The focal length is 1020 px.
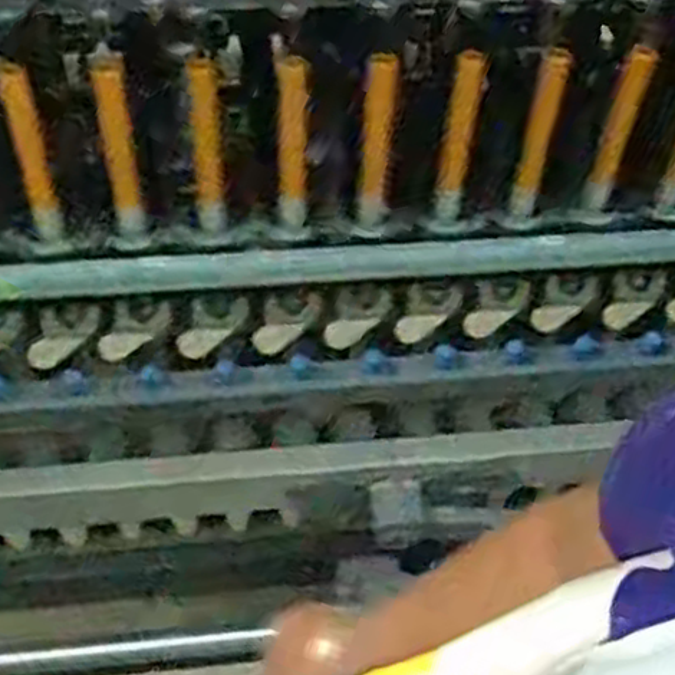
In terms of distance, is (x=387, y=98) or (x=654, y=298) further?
(x=654, y=298)

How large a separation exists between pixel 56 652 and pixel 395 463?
0.57 m

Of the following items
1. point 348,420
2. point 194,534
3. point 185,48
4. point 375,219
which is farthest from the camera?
point 194,534

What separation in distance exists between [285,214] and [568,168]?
0.26m

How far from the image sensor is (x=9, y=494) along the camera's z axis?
3.469 feet

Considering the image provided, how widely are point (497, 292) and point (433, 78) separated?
10.05 inches

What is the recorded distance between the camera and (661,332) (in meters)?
0.98

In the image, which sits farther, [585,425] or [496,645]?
[585,425]

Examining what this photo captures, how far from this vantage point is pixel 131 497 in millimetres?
1104

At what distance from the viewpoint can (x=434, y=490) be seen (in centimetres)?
111.5

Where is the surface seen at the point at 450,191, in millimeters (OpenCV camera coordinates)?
(97, -126, 872)

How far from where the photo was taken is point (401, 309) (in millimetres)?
971

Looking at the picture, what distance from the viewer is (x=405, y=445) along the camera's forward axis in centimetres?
111.5

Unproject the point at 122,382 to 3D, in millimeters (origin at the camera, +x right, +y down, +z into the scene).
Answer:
(-200, 42, 957)

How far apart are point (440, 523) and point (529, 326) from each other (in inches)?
10.87

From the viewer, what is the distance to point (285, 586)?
1.39 metres

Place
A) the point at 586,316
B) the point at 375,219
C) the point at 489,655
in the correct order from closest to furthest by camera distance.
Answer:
the point at 489,655 < the point at 375,219 < the point at 586,316

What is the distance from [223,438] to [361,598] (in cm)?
35.1

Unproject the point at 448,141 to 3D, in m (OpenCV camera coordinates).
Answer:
(0.093, -0.163, 0.839)

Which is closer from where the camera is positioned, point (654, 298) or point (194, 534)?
point (654, 298)

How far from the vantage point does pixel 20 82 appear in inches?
30.17

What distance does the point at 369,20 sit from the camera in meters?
0.77

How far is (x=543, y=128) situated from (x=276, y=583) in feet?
2.54
